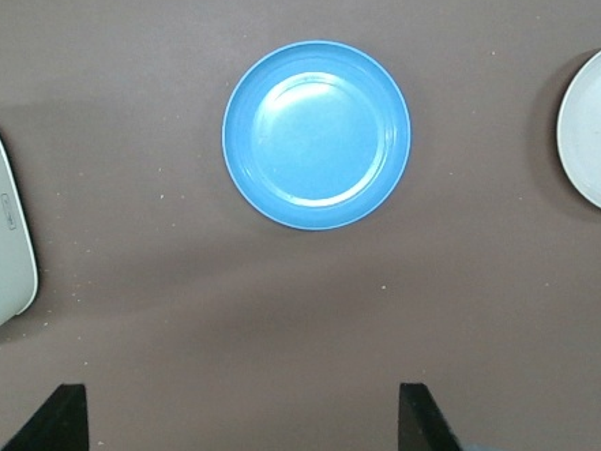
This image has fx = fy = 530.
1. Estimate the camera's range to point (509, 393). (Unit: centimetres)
Roughly 64.9 centimetres.
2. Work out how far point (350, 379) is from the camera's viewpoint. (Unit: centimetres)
It's roughly 63.1 centimetres from the lens.
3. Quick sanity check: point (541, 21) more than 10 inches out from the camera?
yes
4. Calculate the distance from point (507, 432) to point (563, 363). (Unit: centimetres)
Close to 10.7 centimetres.
